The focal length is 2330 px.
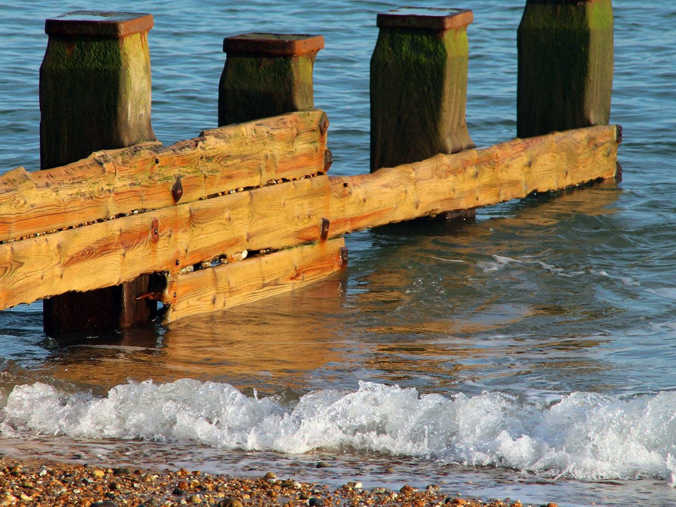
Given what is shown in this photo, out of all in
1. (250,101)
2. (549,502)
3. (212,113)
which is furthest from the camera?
(212,113)

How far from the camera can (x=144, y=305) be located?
12.5 metres

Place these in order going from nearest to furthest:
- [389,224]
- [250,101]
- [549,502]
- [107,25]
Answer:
[549,502], [107,25], [250,101], [389,224]

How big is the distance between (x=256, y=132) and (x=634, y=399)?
126 inches

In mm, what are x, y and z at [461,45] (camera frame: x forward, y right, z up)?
(15431, 816, 1380)

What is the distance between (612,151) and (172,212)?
24.3 feet

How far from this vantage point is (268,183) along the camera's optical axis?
13211mm

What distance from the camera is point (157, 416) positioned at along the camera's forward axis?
9981 millimetres

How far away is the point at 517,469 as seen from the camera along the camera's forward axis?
30.5 feet

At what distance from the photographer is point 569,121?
1802 cm

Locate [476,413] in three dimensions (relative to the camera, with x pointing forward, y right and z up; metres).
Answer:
(9.95, 0.59, -0.68)

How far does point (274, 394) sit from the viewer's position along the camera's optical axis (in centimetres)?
1071

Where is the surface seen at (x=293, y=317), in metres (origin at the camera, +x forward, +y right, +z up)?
(13.16, -0.25, -0.36)

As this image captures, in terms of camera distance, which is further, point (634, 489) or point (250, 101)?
point (250, 101)

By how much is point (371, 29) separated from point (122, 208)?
72.2ft

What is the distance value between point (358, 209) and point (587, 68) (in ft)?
12.9

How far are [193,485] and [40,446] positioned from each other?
1.18 meters

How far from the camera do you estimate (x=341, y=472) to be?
9087 mm

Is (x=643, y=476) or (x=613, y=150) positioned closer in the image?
(x=643, y=476)

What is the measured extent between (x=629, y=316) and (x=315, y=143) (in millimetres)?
2093

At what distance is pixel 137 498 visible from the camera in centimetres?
812

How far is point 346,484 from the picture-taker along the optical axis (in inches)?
340
